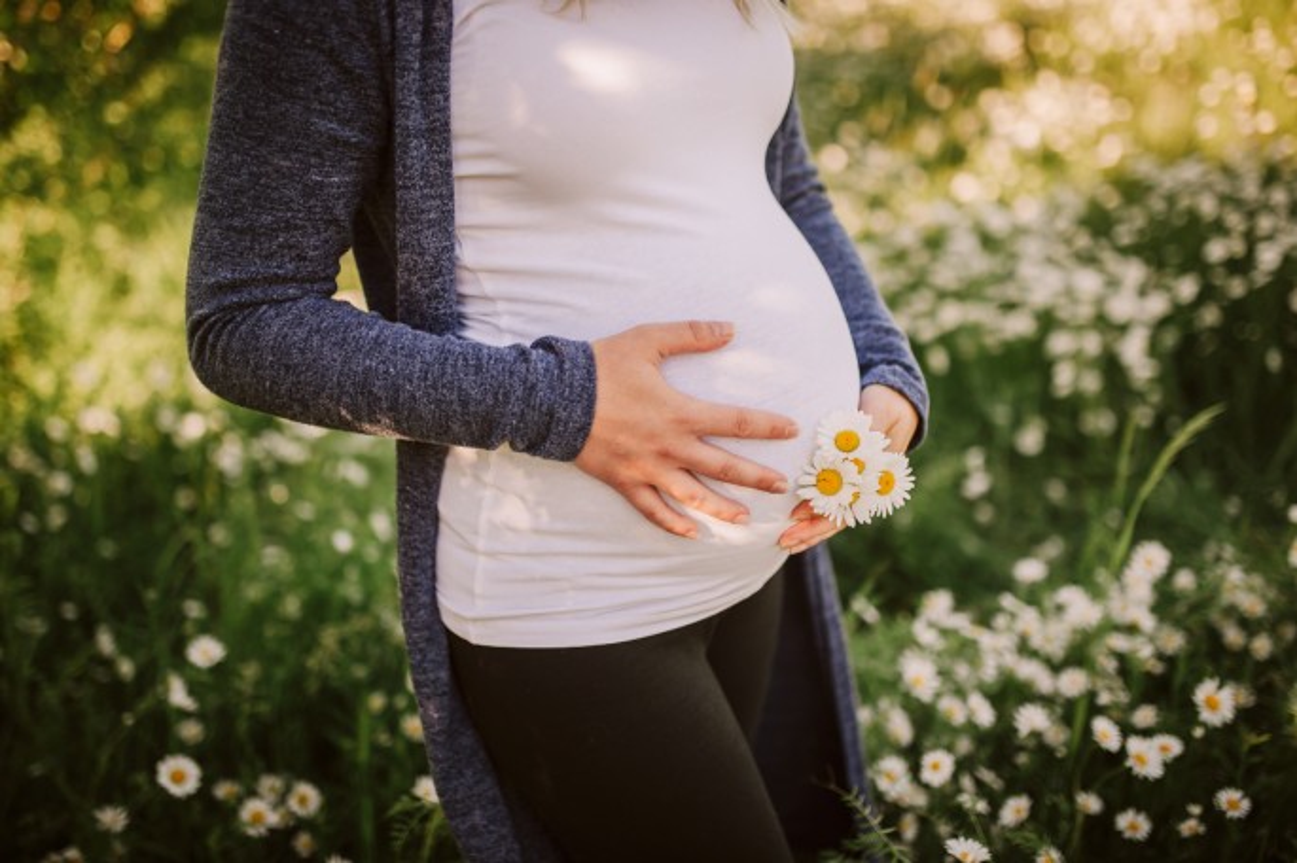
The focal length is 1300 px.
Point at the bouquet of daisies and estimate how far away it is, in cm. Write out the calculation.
Position in the image: (854, 472)
Endpoints: (828, 415), (875, 515)
Size in pixels = √((875 - 828)² + (515 - 415)²) = 110 px
True size ≈ 8.7 cm
Distance = focal length × true size / size in pixels = 1300 × 8.7 / 110 = 102.8 cm
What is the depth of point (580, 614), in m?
0.987
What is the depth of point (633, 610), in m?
0.997
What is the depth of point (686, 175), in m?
1.000
